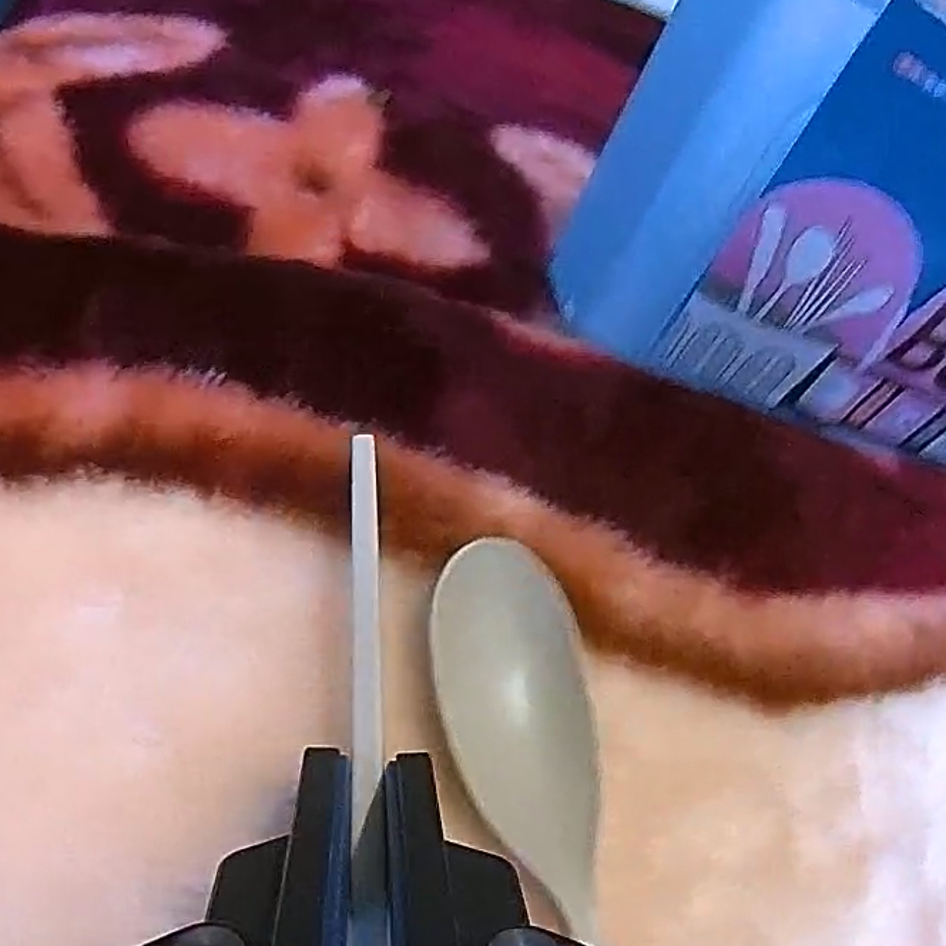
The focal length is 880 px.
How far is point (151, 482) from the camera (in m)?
0.150
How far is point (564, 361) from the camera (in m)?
0.200
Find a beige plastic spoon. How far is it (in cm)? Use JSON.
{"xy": [502, 630], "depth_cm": 14.6}
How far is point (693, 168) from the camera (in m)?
0.176
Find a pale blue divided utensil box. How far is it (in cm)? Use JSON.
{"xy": [841, 212], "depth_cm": 16.7}
